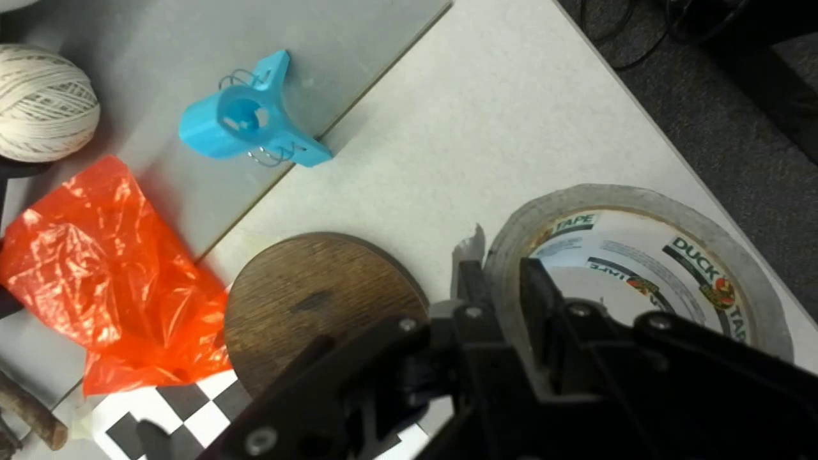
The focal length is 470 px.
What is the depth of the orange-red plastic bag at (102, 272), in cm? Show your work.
Physical span ≈ 18.4 cm
Endpoints: (44, 197), (188, 384)
Span in pixels = √((188 - 44)² + (384 - 197)²) = 236 px
Distance = focal length × physical span / span in pixels = 470 × 18.4 / 236 = 36.6 cm
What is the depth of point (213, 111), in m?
0.219
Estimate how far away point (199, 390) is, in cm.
41.0
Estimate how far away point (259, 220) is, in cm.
35.9
